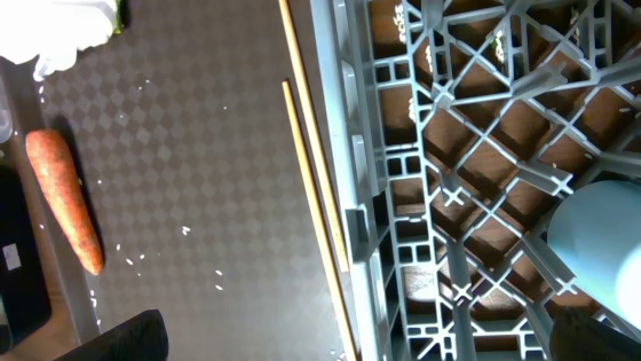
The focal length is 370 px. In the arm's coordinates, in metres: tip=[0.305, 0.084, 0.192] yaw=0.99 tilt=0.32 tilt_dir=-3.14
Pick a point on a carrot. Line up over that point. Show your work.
Carrot: pixel (49, 154)
Spot straight below the gripper: (410, 209)
Offset right in the image: about -0.306 m
Offset up in the image: about 0.040 m
Image right, in the arm's axes = (cos(yaw), sin(yaw)) = (cos(0.99), sin(0.99)) = (0.549, 0.836)
Image up, in the arm's axes = (-sin(yaw), cos(yaw)) = (-0.836, 0.549)
Move = offset right * image right + offset up * image up = -0.306 * (0.549, 0.836) + 0.040 * (-0.836, 0.549) = (-0.201, -0.234) m
Target = tip + move = (0.305, 0.084) + (-0.201, -0.234) = (0.104, -0.150) m
Length of the move = sqrt((-0.201)^2 + (-0.234)^2) = 0.308 m
Already lined up (within 0.02 m)? 0.308 >= 0.02, so no
